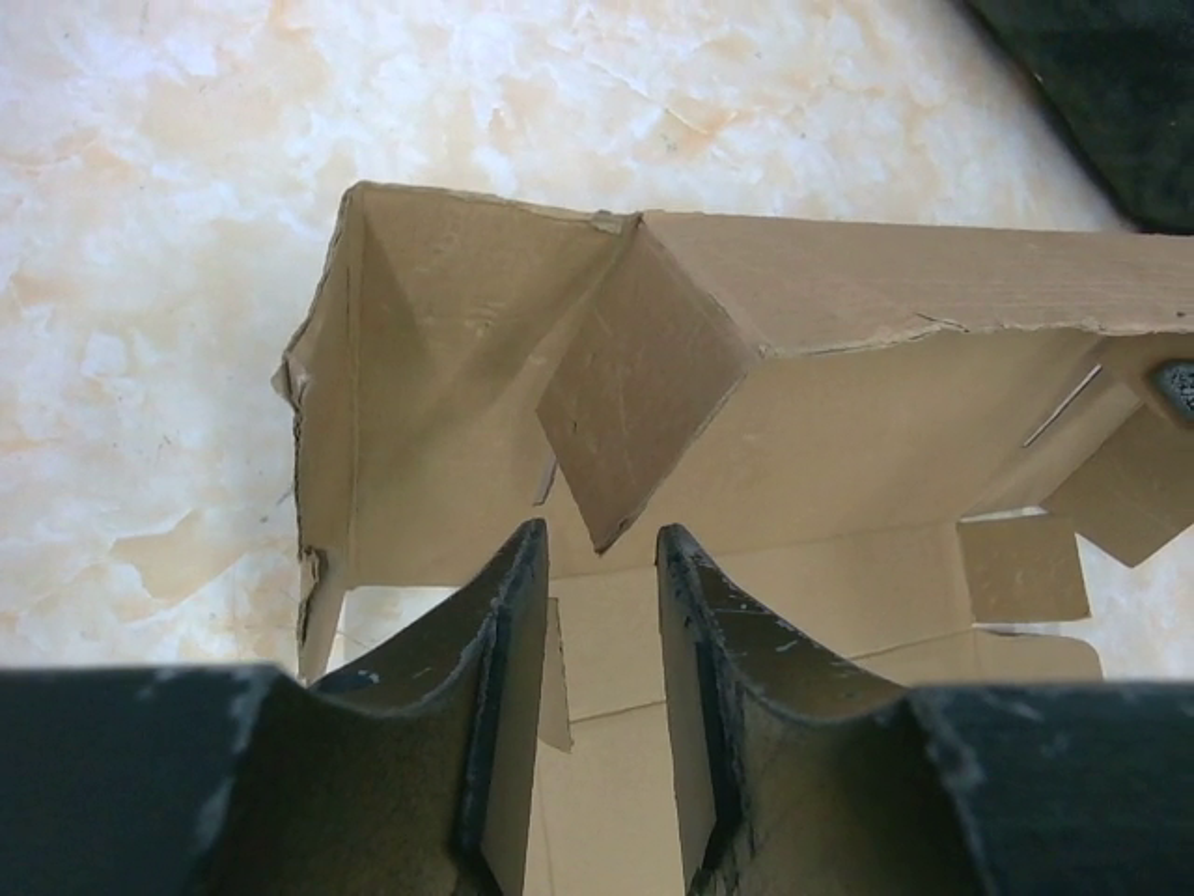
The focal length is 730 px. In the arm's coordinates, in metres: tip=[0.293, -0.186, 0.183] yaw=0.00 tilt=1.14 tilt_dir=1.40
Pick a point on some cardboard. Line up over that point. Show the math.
Cardboard: at (818, 392)
Spot straight below the gripper: (474, 584)
Error right in the image: about 0.110 m
Error up in the image: about 0.068 m
Image right, in the arm's axes = (cos(yaw), sin(yaw)) = (cos(0.00), sin(0.00)) = (1.000, 0.000)
Image up, in the arm's axes = (-sin(yaw), cos(yaw)) = (0.000, 1.000)
Move = error right * image right + error up * image up = 0.110 * (1.000, 0.000) + 0.068 * (0.000, 1.000) = (0.110, 0.068) m
Target = tip + move = (0.293, -0.186) + (0.110, 0.068) = (0.403, -0.118) m
Length of the move = sqrt(0.110^2 + 0.068^2) = 0.129 m
Lined up before moving (within 0.02 m)? 0.129 >= 0.02, so no
